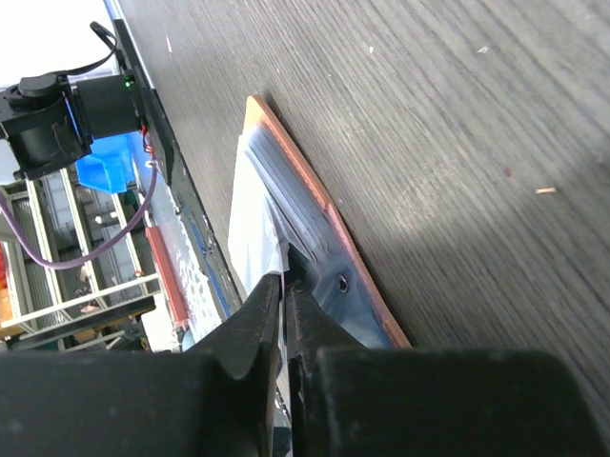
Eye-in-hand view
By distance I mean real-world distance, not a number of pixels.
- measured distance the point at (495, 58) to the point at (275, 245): 10.2 centimeters
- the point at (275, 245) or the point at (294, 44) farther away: the point at (275, 245)
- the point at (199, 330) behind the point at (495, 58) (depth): 61.9 centimeters
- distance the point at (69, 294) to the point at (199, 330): 370.2 centimeters
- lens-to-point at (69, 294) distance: 375.2 centimeters
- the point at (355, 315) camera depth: 13.5 centimeters
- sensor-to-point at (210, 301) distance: 45.0 centimeters
